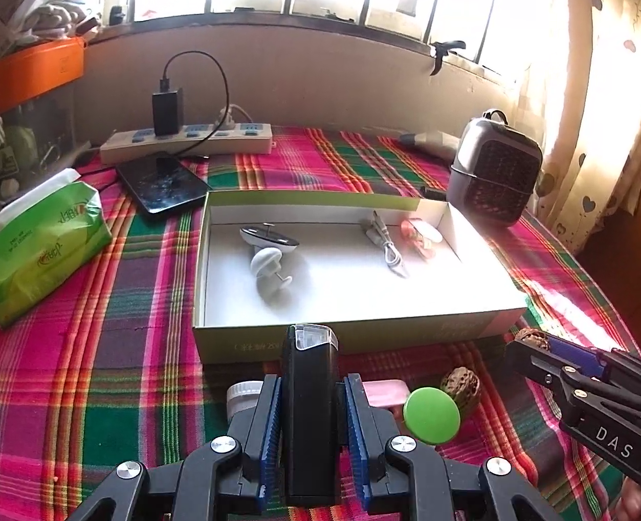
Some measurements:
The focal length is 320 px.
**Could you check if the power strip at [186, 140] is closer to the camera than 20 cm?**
no

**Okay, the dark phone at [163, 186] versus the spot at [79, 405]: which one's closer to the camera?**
the spot at [79, 405]

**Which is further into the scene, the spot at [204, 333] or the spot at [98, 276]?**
the spot at [98, 276]

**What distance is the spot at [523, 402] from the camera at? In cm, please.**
approx. 18.4 cm

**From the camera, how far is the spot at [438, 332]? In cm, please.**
approx. 20.2 cm

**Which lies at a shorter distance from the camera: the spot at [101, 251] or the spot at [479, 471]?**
the spot at [479, 471]

